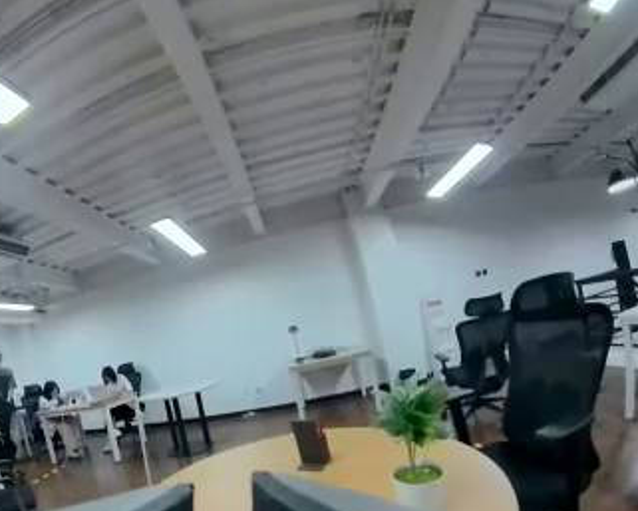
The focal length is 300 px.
What distance is there between the point at (x=134, y=426) and the point at (x=390, y=100)?
1: 532 cm
2: 59 cm
3: 255 cm
4: 122 cm

1

Estimate depth: the point at (x=402, y=450).
1: 143 cm
2: 249 cm
3: 82 cm

3

Check the photo: how much farther is the point at (x=390, y=100) than the point at (x=150, y=124)?
1: 125 cm
2: 27 cm
3: 74 cm
4: 44 cm

3

Depth-wise, the point at (x=134, y=426) or the point at (x=92, y=76): which comes first?
1: the point at (x=92, y=76)
2: the point at (x=134, y=426)

1

In this picture, how far from the camera is the point at (x=90, y=448)?
1: 1270 cm
2: 290 cm
3: 607 cm

2

distance camera the point at (x=303, y=297)
1: 239 cm
2: 128 cm
3: 69 cm
4: 445 cm

4

How far off is the point at (x=92, y=76) from the point at (x=303, y=297)?
1: 366 cm
2: 653 cm
3: 205 cm

1

